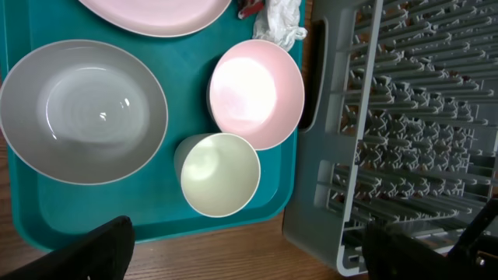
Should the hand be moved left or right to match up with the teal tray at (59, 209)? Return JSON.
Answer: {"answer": "left"}
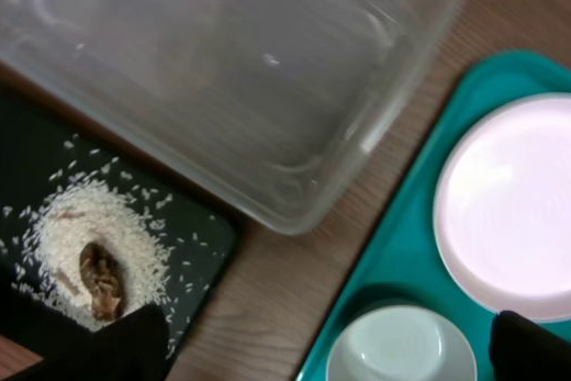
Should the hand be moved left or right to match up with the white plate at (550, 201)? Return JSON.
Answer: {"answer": "right"}
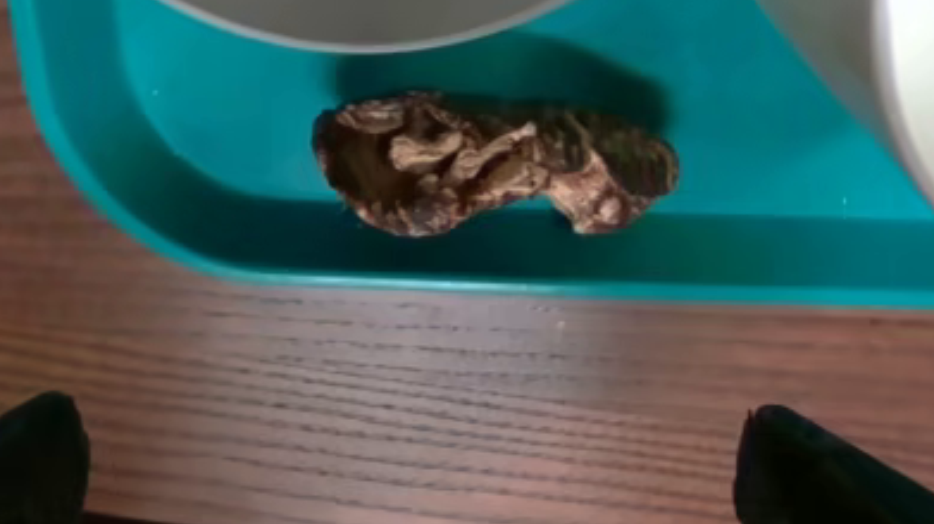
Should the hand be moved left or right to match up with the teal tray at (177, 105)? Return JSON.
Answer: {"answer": "left"}
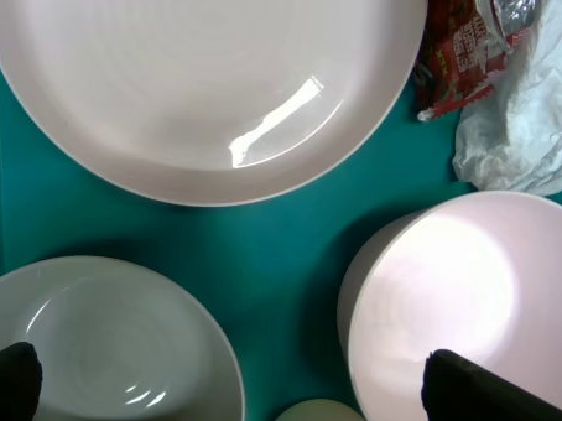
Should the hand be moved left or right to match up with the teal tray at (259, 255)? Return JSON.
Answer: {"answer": "right"}
